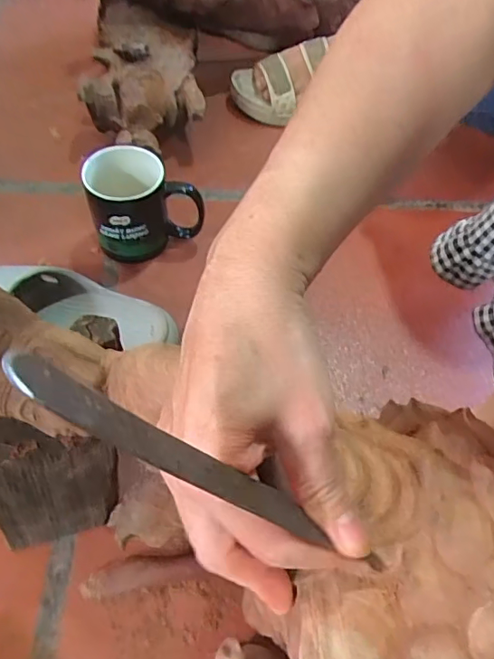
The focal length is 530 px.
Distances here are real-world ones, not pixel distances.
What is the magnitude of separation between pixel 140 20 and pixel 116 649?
2.273ft

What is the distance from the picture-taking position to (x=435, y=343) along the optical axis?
570mm

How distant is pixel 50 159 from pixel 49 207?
0.297 ft

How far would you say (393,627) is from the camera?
0.227 metres

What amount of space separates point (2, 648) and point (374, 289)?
1.533ft

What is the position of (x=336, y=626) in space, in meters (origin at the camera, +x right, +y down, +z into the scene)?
(0.037, 0.123, 0.221)

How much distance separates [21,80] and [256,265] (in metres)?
0.691

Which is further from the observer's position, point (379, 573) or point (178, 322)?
point (178, 322)

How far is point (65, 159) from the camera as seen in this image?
66.7cm

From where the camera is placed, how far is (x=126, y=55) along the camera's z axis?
2.049 ft

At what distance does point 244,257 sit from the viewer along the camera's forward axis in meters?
0.208

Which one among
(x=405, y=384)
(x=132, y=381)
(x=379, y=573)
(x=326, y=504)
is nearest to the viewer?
(x=326, y=504)

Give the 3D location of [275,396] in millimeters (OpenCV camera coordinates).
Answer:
(11, 25, 197)

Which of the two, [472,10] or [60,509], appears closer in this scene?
[472,10]

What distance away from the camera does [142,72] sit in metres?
0.625

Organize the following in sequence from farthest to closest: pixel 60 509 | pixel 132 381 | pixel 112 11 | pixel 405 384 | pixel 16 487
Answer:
pixel 112 11, pixel 405 384, pixel 60 509, pixel 16 487, pixel 132 381

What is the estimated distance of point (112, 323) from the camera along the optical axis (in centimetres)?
41.4

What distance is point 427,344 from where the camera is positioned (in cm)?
56.8

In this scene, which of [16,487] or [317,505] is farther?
[16,487]

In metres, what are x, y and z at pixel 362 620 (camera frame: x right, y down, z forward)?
(0.048, 0.121, 0.221)

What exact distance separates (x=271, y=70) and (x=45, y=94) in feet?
1.000

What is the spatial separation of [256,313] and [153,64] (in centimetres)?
54.0

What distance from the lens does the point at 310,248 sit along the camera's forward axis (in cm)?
21.8
